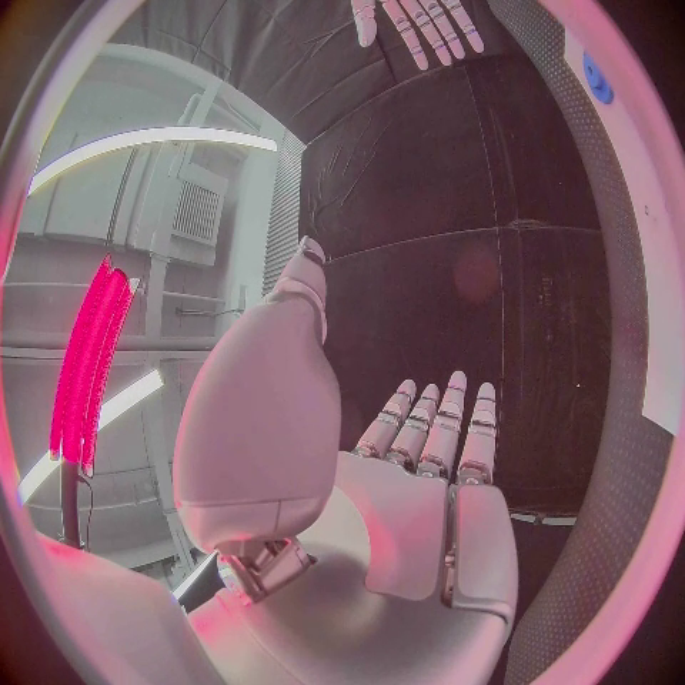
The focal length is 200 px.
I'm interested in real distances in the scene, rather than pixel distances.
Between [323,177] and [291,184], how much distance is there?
1.156 feet

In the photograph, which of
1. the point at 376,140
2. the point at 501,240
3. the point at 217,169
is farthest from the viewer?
the point at 217,169

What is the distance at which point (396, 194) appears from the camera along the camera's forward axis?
2.355ft

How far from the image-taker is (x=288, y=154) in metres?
1.216

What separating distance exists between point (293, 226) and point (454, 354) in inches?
43.52

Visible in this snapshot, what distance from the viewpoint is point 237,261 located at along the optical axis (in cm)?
165.6

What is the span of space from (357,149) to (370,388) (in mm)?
975

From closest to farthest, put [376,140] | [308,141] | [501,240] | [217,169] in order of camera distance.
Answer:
[501,240] → [376,140] → [308,141] → [217,169]

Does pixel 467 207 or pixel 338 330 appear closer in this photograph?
pixel 467 207

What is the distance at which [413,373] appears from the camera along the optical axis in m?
0.692

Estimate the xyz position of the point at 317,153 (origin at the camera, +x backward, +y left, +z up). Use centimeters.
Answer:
(-99.7, 17.5, 97.2)

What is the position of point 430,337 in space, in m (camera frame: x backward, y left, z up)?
(-0.658, -0.306, 0.021)

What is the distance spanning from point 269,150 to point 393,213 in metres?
1.596

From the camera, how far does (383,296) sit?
76.6 centimetres

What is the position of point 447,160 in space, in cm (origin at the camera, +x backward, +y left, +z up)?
(-58.0, -41.0, 59.2)

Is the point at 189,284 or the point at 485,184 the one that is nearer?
the point at 485,184

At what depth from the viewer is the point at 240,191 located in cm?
175.1

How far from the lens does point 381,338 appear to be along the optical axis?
30.39 inches

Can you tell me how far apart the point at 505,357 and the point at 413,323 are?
34.6 centimetres

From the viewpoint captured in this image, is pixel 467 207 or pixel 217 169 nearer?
pixel 467 207

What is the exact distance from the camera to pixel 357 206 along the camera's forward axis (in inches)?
32.77

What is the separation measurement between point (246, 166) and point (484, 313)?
2546 millimetres

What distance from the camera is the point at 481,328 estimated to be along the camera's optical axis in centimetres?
55.2
